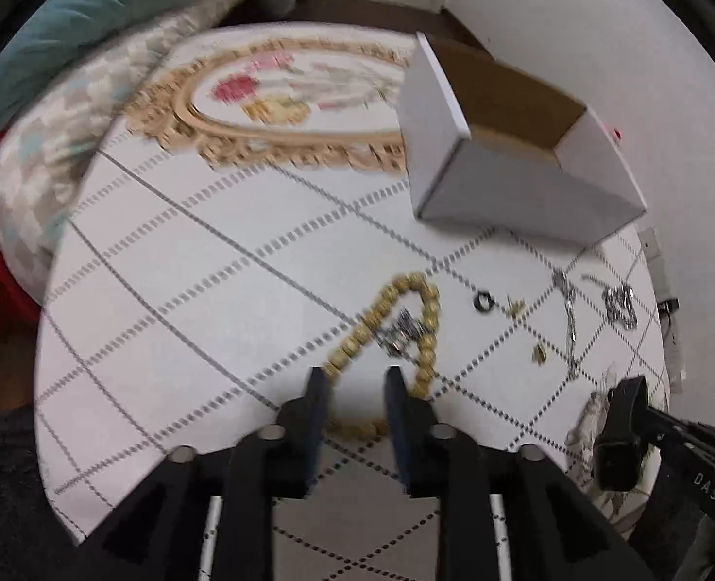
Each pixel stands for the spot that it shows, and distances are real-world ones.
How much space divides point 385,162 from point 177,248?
0.143 metres

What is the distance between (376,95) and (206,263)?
0.194 m

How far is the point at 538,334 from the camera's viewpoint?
0.549 feet

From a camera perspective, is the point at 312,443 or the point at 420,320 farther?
the point at 420,320

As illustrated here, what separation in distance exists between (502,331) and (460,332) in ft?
0.098

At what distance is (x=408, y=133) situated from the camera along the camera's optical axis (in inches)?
7.27

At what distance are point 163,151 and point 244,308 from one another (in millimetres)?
142

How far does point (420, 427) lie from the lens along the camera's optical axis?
0.269 feet

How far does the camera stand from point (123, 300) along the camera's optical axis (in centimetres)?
13.2

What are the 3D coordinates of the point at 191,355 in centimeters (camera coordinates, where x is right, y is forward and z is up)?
(-8.4, 13.1, -3.2)

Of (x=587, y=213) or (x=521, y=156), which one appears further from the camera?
(x=587, y=213)

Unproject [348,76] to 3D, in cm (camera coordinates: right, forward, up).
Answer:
(-0.7, 22.1, 19.6)

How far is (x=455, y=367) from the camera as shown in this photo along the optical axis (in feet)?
0.498

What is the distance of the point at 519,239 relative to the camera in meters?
0.188

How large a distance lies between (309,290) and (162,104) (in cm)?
22.3

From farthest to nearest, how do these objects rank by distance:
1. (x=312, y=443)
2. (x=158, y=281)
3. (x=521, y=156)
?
(x=158, y=281) → (x=521, y=156) → (x=312, y=443)

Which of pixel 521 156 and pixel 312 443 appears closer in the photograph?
pixel 312 443

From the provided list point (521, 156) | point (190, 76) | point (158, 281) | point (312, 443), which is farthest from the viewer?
point (190, 76)

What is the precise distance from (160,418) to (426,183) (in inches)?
7.47

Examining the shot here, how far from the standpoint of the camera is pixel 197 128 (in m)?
0.178

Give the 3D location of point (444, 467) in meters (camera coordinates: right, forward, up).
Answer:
(0.023, 0.067, -0.047)

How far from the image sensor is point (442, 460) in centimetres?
6.9

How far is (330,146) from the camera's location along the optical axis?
0.187 meters
